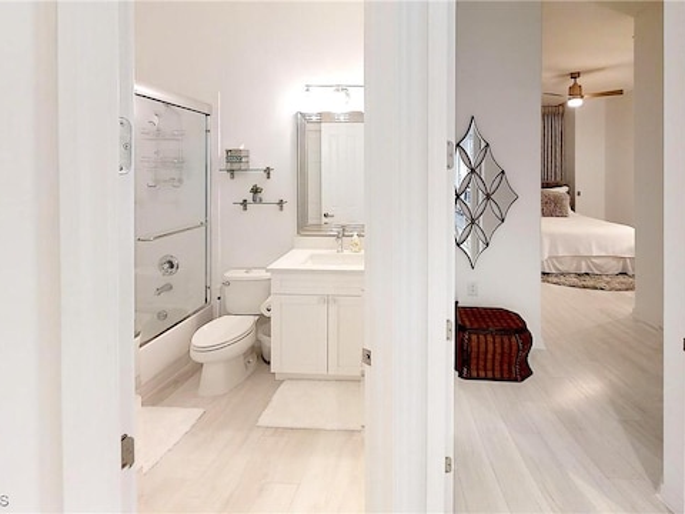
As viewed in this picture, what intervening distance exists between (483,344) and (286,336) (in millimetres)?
1297

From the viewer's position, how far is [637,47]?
4.47 meters

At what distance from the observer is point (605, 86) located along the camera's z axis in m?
7.95

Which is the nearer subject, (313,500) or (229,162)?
(313,500)

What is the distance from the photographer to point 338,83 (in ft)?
12.5

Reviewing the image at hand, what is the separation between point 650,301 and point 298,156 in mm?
3291

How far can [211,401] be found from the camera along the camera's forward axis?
3170 mm

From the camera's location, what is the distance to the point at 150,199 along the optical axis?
3276 mm

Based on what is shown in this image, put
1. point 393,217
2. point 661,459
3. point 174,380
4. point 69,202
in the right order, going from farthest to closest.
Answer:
point 174,380 → point 661,459 → point 393,217 → point 69,202

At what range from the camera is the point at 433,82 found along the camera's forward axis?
1.39m

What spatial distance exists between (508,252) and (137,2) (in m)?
3.23

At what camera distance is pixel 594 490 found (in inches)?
82.2

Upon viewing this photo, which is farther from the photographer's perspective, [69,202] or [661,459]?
[661,459]

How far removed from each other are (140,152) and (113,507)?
8.75 ft

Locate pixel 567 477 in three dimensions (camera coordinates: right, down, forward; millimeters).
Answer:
(975, 957, 2195)

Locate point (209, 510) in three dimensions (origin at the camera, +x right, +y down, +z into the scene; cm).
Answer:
(-52, 99, 207)

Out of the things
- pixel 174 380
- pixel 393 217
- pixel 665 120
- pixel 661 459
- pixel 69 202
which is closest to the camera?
pixel 69 202

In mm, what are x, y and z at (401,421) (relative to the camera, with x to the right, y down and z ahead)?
(164, 452, 1421)

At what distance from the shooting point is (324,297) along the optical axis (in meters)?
3.25

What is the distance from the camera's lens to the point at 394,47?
53.5 inches

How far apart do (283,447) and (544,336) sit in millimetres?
2696

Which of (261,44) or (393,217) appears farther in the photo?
(261,44)

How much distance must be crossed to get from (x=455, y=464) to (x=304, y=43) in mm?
2981
